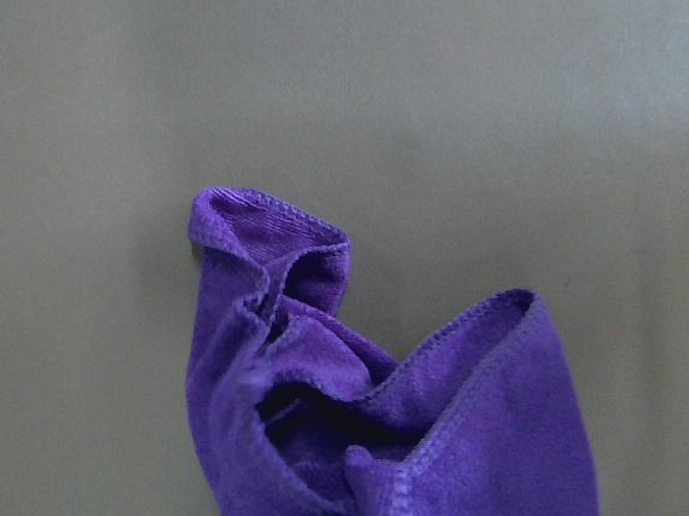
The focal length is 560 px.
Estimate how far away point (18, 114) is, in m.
0.230
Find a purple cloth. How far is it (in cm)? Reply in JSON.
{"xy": [312, 424], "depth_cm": 19.8}
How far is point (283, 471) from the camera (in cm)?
16.3
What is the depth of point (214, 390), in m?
0.199
